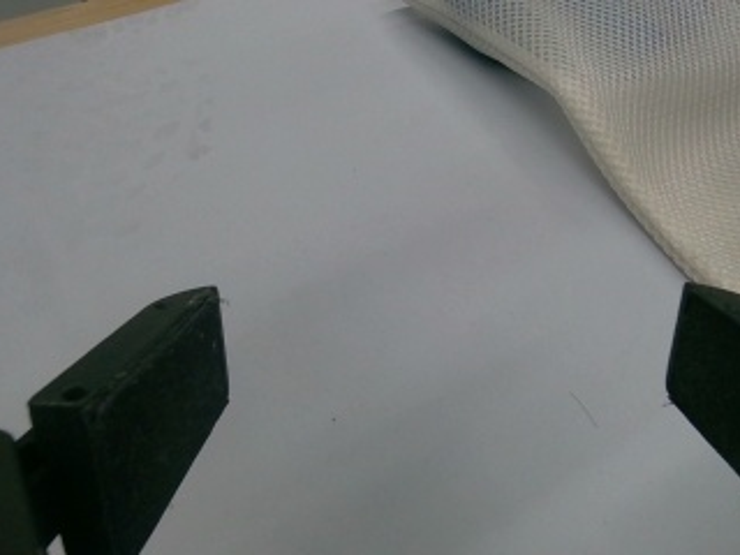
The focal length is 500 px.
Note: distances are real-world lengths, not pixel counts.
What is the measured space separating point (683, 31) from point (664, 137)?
0.07 m

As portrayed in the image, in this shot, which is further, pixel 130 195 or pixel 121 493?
pixel 130 195

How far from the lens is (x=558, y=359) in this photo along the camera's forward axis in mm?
172

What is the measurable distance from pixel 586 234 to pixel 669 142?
0.06 metres

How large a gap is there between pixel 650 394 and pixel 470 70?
201 millimetres

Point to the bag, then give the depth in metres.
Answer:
(736, 128), 0.222 metres

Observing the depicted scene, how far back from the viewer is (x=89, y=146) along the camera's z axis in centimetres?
27.8

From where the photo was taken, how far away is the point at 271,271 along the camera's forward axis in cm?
21.0

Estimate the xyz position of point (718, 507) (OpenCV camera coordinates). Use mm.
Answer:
(101, 67, 139)

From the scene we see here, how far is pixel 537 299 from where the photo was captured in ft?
0.61

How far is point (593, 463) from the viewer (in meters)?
0.15

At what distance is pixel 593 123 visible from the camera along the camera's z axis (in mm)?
213

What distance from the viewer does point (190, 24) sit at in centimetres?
35.2

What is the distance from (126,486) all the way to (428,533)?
102 millimetres

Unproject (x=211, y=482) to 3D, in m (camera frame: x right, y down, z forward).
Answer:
(-0.050, 0.065, 0.161)

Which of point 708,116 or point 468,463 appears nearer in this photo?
point 468,463

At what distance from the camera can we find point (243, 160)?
255mm

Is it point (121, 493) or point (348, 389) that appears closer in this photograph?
point (121, 493)
